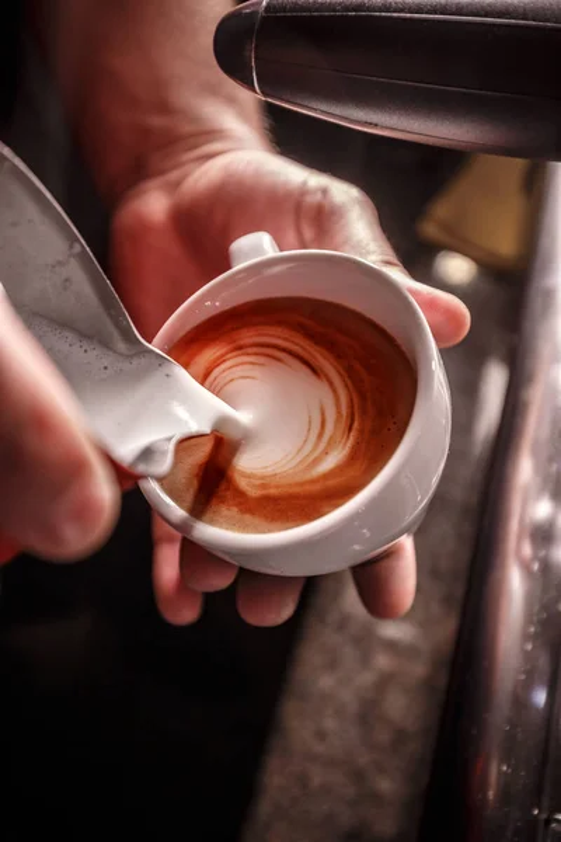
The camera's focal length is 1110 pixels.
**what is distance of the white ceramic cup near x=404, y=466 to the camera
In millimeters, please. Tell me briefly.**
It's 327 millimetres away.

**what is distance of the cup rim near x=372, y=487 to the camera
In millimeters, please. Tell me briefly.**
It's 324 millimetres away.

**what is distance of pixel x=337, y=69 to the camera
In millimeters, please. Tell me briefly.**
It's 328 millimetres away.

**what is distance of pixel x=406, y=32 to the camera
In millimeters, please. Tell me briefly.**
It's 313 millimetres away.

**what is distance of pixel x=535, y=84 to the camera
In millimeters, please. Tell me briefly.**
It's 304 millimetres away.

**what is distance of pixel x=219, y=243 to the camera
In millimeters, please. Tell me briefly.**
It's 486 millimetres away.

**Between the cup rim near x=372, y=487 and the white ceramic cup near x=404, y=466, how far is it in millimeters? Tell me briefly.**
Looks like 12 millimetres.

